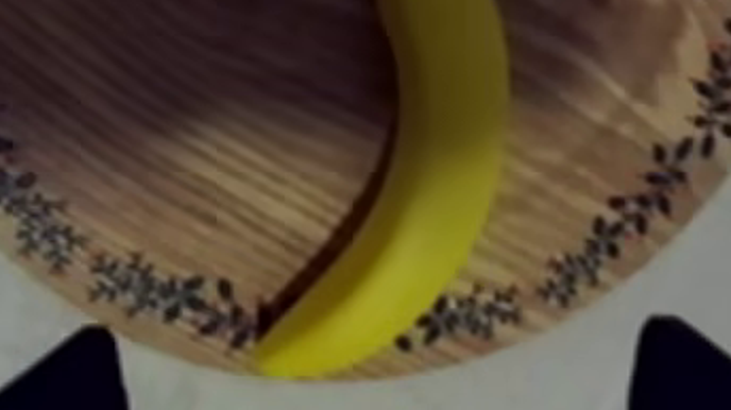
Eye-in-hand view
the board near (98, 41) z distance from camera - 226 mm
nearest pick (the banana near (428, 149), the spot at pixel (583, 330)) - the banana near (428, 149)
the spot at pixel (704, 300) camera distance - 315 mm
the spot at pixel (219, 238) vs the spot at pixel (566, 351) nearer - the spot at pixel (219, 238)
